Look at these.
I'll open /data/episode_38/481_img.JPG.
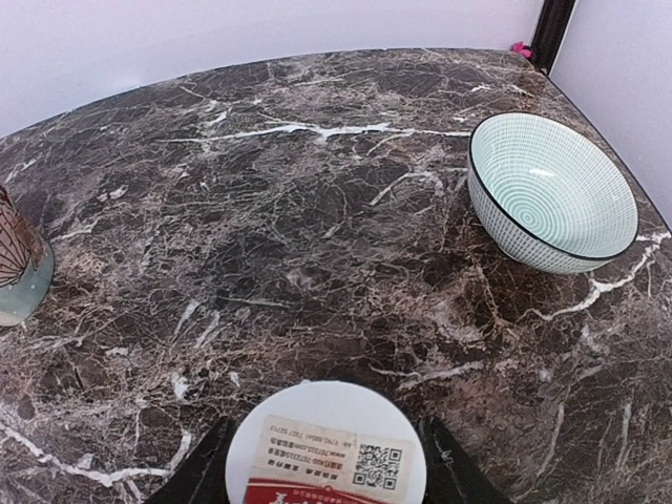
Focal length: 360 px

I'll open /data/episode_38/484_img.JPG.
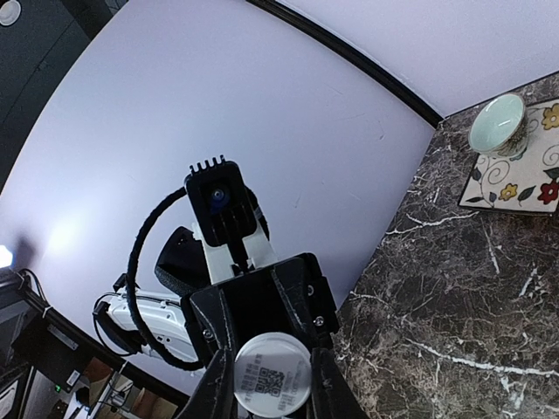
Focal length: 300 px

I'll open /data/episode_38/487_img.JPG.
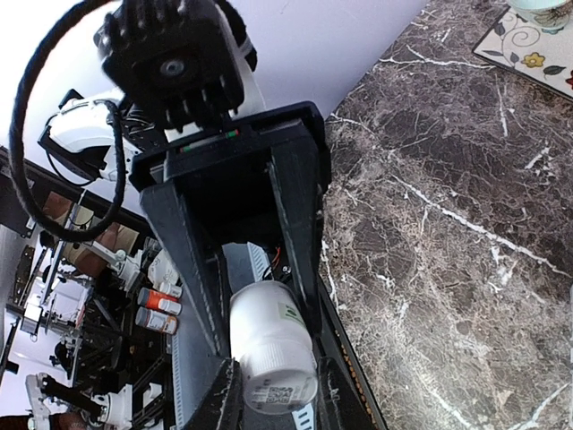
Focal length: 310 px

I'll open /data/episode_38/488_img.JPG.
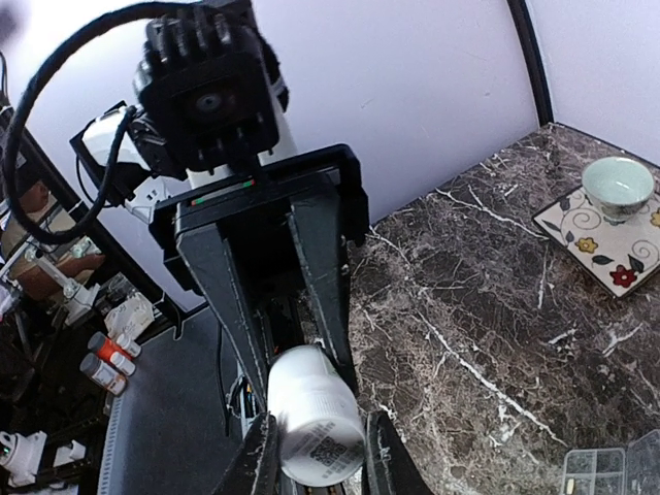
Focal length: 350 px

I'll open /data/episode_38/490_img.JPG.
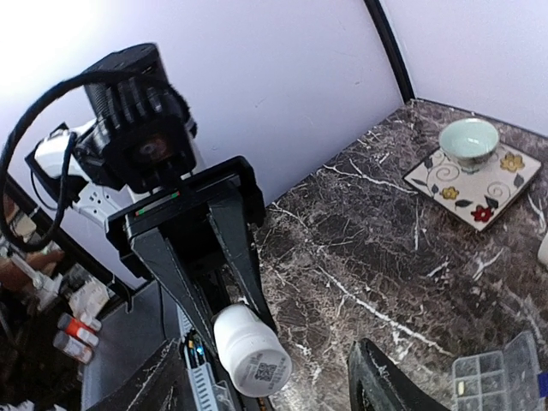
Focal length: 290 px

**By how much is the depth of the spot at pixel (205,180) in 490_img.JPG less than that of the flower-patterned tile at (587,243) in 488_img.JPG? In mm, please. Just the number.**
230

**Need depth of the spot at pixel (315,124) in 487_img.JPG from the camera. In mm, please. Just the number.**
144

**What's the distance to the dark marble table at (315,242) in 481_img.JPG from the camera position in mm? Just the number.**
218

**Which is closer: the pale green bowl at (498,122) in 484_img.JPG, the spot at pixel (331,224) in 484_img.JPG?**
pale green bowl at (498,122) in 484_img.JPG

